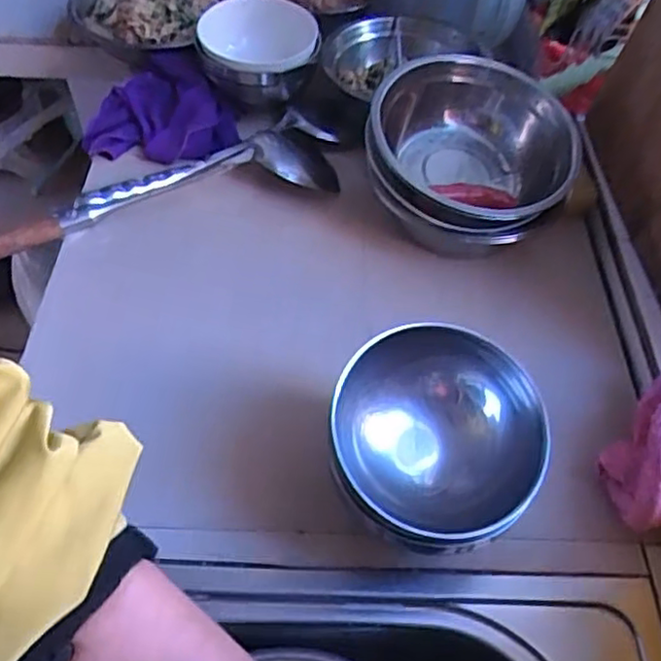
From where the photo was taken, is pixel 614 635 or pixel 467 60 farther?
pixel 467 60

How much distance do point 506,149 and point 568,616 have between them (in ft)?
1.386

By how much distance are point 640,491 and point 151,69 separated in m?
0.681

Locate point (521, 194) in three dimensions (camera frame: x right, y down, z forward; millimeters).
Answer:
(179, -127, 620)

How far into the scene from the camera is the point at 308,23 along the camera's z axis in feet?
2.461

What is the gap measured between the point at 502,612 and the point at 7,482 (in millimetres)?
334

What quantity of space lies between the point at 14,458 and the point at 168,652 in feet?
0.348

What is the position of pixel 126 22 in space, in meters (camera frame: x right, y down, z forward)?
(-0.250, -0.377, 0.812)

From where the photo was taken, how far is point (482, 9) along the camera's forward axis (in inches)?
31.13

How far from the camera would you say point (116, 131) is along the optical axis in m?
0.736

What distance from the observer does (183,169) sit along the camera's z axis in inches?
27.77

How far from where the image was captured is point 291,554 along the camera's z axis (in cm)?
46.2

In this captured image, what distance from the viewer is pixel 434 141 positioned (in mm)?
676

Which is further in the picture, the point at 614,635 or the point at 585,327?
the point at 585,327

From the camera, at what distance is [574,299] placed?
63.7cm

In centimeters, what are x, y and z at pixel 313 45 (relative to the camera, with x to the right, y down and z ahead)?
(-1.9, -32.5, 75.5)

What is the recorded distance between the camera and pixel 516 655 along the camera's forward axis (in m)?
0.435

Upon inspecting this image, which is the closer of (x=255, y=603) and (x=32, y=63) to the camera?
(x=255, y=603)

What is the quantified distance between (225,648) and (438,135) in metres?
0.527

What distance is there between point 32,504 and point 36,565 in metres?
0.024

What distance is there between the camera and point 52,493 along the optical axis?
27.3 centimetres

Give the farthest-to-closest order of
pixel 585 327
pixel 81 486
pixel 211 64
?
pixel 211 64 > pixel 585 327 > pixel 81 486

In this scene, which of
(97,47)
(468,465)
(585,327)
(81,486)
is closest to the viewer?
(81,486)
